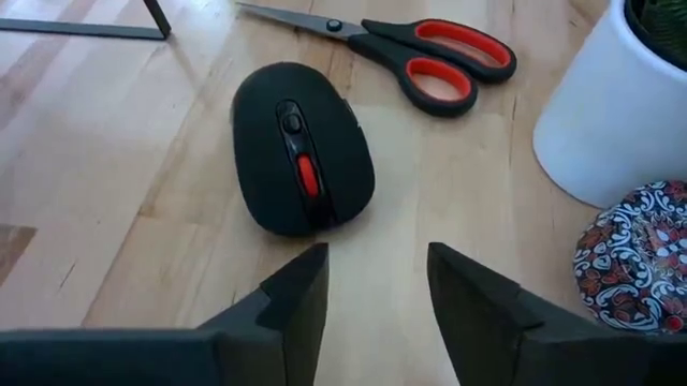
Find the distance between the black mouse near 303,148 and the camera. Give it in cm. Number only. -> 15.1
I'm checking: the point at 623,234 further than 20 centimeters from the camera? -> no
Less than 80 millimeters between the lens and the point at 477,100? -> no
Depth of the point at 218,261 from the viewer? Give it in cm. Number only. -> 16.2
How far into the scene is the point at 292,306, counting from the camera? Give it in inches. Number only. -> 2.6
